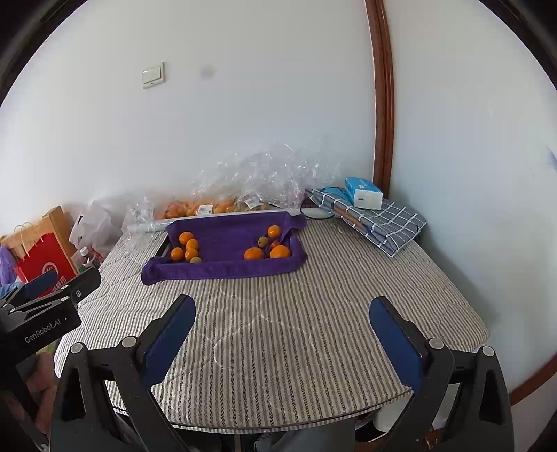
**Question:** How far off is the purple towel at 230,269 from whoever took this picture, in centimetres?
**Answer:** 41.8

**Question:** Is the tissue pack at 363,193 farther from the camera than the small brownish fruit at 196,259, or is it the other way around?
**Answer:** tissue pack

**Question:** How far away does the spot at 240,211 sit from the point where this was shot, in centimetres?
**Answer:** 60.0

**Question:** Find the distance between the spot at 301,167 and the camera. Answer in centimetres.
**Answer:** 55.3

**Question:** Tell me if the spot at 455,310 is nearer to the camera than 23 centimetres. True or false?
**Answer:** False.

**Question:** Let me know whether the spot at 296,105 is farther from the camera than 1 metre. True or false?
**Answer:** False.

